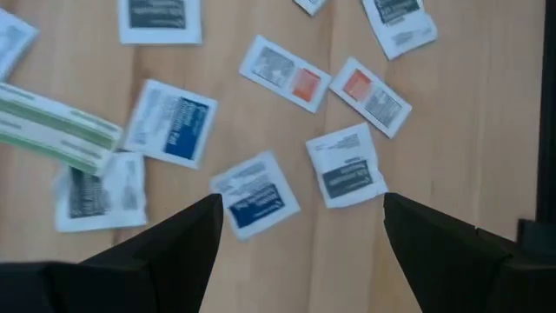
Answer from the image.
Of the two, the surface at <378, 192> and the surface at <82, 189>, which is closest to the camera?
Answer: The surface at <82, 189>.
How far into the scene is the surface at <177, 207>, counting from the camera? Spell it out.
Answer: Nineteen centimetres.
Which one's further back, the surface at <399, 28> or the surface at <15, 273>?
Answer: The surface at <399, 28>.
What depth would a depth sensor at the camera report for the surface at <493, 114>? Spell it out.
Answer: Twenty-four centimetres.
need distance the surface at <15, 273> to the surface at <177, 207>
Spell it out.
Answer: Sixteen centimetres.
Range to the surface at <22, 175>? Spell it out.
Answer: Seventeen centimetres.
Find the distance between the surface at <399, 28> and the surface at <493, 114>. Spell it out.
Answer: Eleven centimetres.
